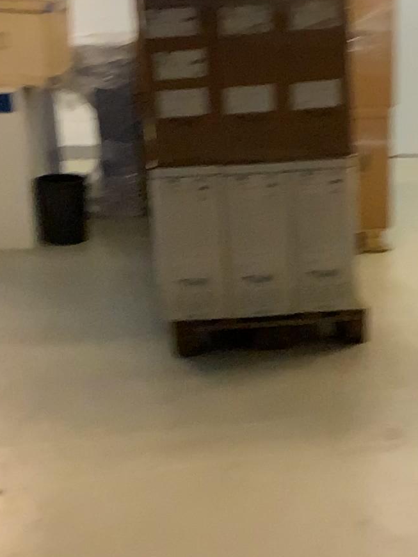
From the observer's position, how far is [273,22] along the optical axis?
12.1 ft

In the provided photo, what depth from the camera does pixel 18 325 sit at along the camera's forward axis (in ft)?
14.6

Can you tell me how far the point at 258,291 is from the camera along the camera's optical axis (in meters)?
3.96

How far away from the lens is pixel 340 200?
153 inches

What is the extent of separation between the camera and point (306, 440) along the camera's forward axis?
330 cm

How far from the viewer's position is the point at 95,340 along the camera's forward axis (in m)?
4.24

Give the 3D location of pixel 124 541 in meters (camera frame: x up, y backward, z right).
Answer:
(-0.72, -2.81, -0.23)

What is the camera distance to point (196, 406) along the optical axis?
357 cm

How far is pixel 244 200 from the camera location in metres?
3.87

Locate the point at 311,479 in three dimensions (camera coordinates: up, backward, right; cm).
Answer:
(-60, -307, 31)

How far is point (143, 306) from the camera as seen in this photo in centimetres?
461

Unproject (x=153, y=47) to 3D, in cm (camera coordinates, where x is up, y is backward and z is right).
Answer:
(84, -371, -20)
